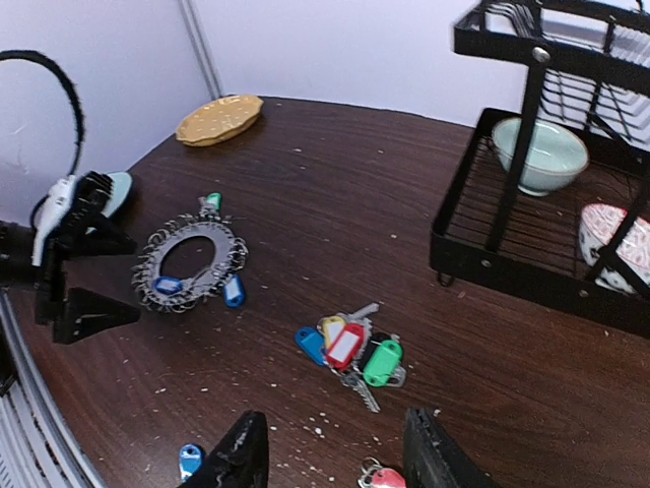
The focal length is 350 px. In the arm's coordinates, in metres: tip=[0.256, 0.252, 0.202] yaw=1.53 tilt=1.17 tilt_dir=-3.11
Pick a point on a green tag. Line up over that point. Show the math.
Green tag: at (382, 365)
Where the gripper would land: (374, 474)
Offset right in the picture ~ 0.012 m
Offset up in the picture ~ 0.096 m
Picture right, in the arm's axes = (cos(yaw), sin(yaw)) = (cos(1.53), sin(1.53)) = (0.041, 0.999)
Picture up, in the arm's axes = (-sin(yaw), cos(yaw)) = (-0.999, 0.041)
Move = offset right * picture right + offset up * picture up = 0.012 * (0.041, 0.999) + 0.096 * (-0.999, 0.041) = (-0.095, 0.016) m
Goal = tip + move = (0.256, 0.252) + (-0.095, 0.016) = (0.161, 0.268) m
Length of the move = sqrt((-0.095)**2 + 0.016**2) = 0.096 m
Lined up before moving (within 0.02 m)? 0.096 >= 0.02, so no
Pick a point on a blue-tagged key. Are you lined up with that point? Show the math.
Blue-tagged key: at (310, 340)
Where the gripper would land: (374, 474)
Offset right in the picture ~ -0.054 m
Offset up in the picture ~ 0.131 m
Picture right, in the arm's axes = (cos(yaw), sin(yaw)) = (cos(1.53), sin(1.53)) = (0.041, 0.999)
Picture up, in the arm's axes = (-sin(yaw), cos(yaw)) = (-0.999, 0.041)
Move = offset right * picture right + offset up * picture up = -0.054 * (0.041, 0.999) + 0.131 * (-0.999, 0.041) = (-0.133, -0.049) m
Goal = tip + move = (0.256, 0.252) + (-0.133, -0.049) = (0.123, 0.203) m
Length of the move = sqrt((-0.133)**2 + (-0.049)**2) = 0.142 m
Lined up (within 0.02 m)? 0.142 >= 0.02, so no
